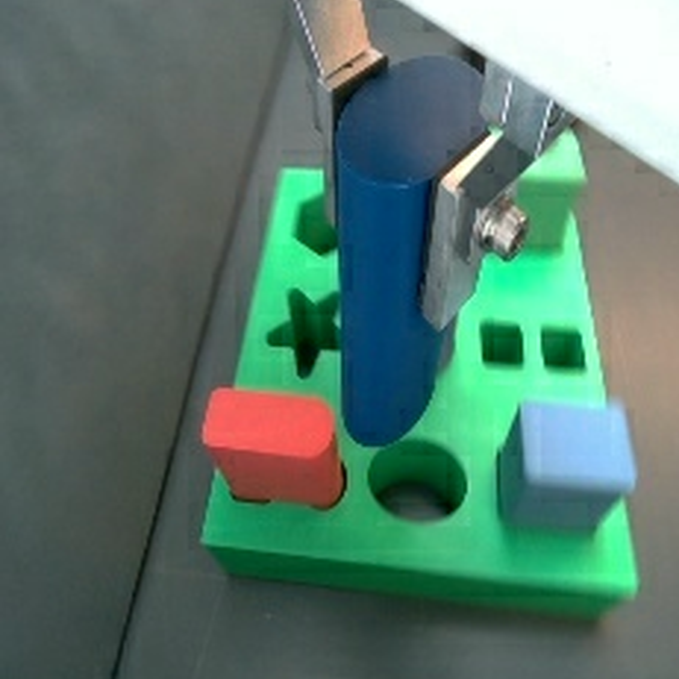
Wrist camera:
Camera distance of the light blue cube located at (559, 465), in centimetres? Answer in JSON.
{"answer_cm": 20.8}

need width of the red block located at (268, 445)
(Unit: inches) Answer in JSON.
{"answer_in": 2.5}

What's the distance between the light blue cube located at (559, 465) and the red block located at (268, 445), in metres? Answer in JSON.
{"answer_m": 0.134}

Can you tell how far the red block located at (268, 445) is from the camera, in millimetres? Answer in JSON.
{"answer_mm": 216}

